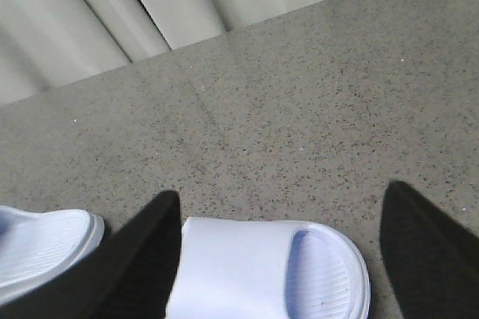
How far off is the slipper at (247, 270) from the hand's fingertips (millimeters)? Answer: 177 mm.
